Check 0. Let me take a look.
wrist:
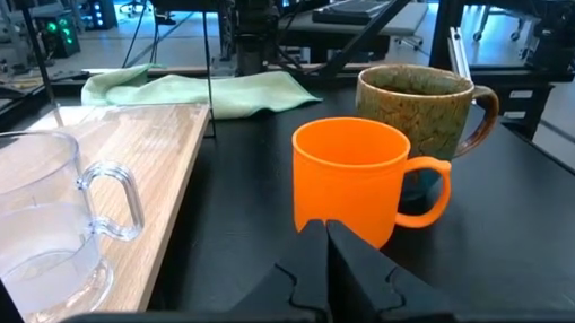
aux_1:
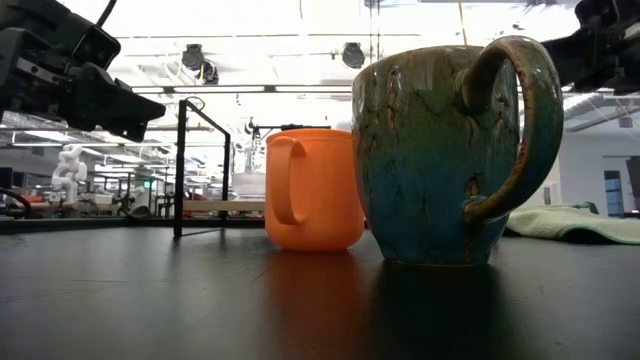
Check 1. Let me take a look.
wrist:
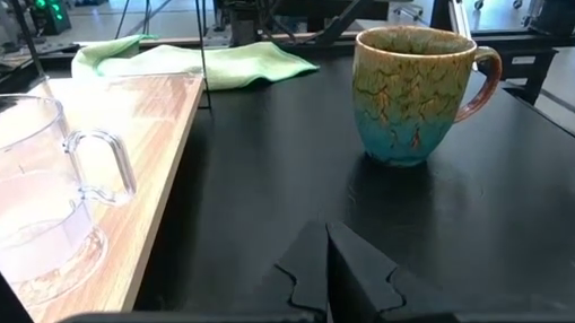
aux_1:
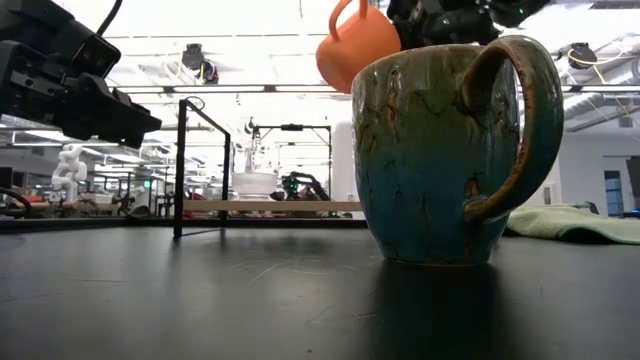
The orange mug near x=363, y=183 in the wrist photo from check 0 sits twenty-four centimetres from the camera.
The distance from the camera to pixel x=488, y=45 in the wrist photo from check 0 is three hundred fifty centimetres.
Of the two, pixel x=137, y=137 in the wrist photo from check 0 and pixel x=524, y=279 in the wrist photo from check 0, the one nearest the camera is pixel x=524, y=279 in the wrist photo from check 0.
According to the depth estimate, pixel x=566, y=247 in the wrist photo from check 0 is twenty-nine centimetres from the camera.
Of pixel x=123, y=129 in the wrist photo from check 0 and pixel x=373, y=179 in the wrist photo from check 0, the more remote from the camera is pixel x=123, y=129 in the wrist photo from check 0.
